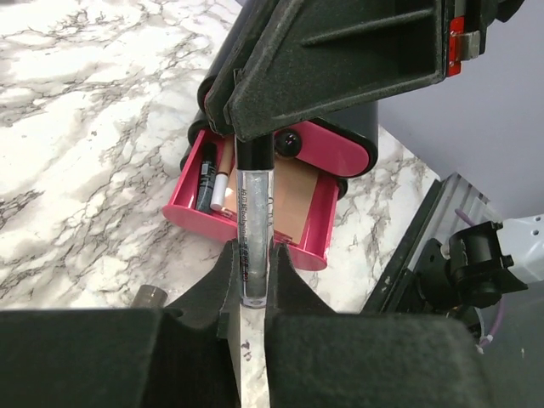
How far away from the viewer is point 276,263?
0.116 m

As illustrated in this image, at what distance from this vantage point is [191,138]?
37.3cm

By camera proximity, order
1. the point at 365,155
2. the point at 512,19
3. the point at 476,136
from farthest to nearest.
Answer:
the point at 476,136 → the point at 512,19 → the point at 365,155

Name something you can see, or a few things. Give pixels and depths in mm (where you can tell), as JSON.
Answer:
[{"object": "pink drawer", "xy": [197, 218], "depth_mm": 322}, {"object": "clear gloss tube", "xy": [253, 229]}, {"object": "flat copper-pink compact", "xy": [297, 200], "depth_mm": 393}, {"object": "slim black tube", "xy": [205, 177], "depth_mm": 357}]

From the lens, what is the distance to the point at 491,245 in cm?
39.1

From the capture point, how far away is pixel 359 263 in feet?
1.601

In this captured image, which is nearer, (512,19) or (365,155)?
(365,155)

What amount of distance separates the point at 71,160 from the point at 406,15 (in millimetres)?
412

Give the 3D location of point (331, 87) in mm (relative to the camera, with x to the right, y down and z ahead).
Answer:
(19, -41, 113)

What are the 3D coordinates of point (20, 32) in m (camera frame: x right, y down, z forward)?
(-0.360, -0.249, 0.468)

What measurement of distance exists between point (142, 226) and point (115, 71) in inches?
10.32

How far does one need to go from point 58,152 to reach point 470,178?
722 millimetres

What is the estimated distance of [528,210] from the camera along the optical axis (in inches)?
25.56

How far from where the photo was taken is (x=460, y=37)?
0.392 feet

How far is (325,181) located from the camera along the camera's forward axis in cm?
41.0

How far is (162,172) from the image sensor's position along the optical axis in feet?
1.449

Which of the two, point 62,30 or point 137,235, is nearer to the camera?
point 137,235

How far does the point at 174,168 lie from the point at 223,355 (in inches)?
16.44
